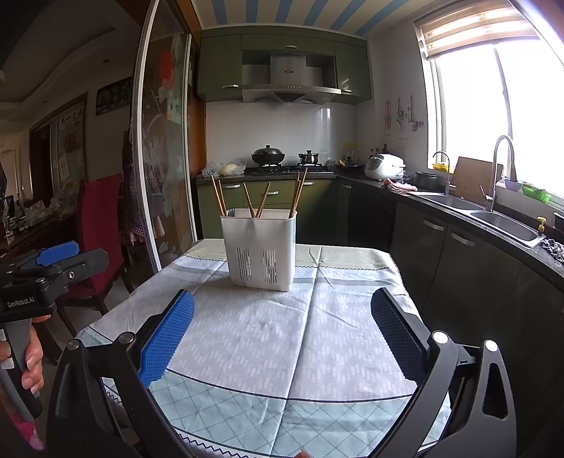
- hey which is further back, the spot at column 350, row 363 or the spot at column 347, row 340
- The spot at column 347, row 340
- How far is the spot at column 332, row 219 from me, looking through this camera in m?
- 2.04 m
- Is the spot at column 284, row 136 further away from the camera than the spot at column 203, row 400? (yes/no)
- Yes
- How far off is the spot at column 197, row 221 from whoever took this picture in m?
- 1.90 m
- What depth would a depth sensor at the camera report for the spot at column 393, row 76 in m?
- 1.46 m
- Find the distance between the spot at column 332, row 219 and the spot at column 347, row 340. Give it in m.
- 1.81 m
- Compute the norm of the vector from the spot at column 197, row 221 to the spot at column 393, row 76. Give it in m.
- 2.35 m
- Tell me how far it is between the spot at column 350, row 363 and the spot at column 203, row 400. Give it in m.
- 0.21 m
